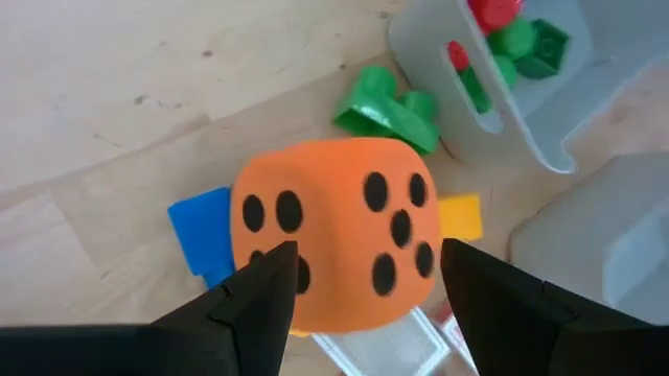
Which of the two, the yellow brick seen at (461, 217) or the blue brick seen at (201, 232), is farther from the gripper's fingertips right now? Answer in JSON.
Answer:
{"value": "yellow brick"}
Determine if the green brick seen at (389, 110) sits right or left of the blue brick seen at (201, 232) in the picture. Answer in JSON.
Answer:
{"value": "right"}
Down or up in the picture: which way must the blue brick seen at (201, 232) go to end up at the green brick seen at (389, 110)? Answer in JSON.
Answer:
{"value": "up"}
